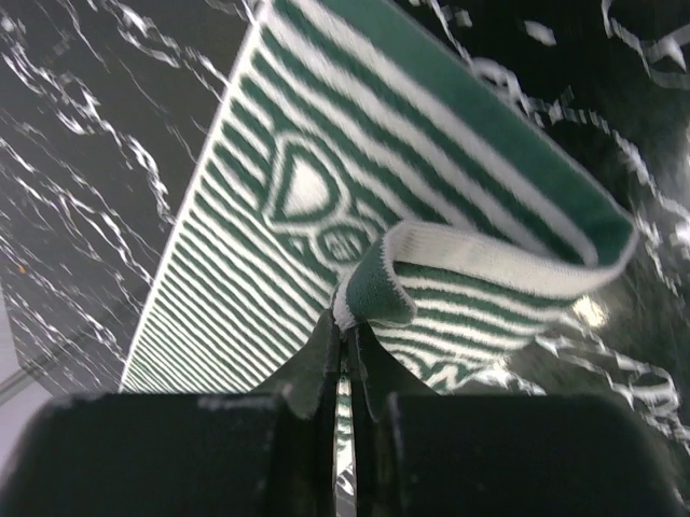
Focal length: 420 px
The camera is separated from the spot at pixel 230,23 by twenty centimetres.
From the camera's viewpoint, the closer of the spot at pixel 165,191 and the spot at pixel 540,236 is the spot at pixel 540,236.
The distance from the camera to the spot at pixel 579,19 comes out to fourteen centimetres.
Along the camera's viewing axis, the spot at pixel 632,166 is sixteen centimetres out.
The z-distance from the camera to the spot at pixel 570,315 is twenty centimetres.
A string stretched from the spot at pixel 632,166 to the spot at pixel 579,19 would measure six centimetres.
